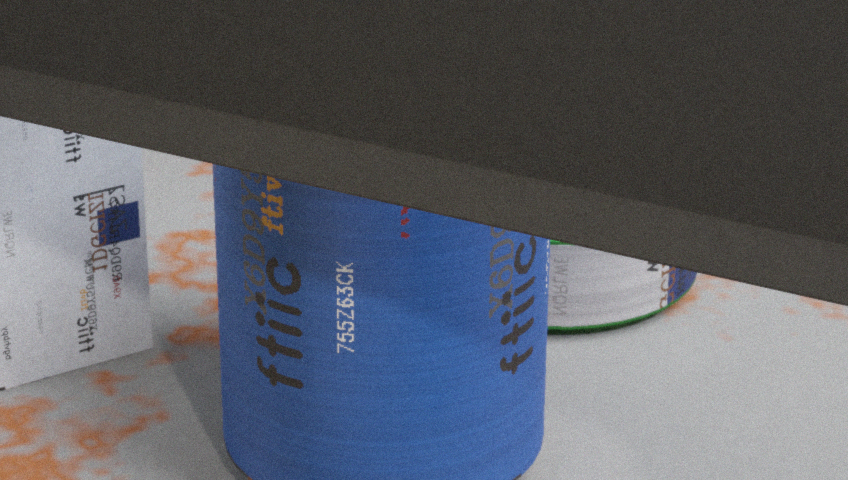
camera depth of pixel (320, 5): 0.389 metres.
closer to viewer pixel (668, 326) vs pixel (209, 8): Pixel (209, 8).
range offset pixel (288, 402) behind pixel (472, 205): 0.122 metres.
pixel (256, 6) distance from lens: 0.396 metres.
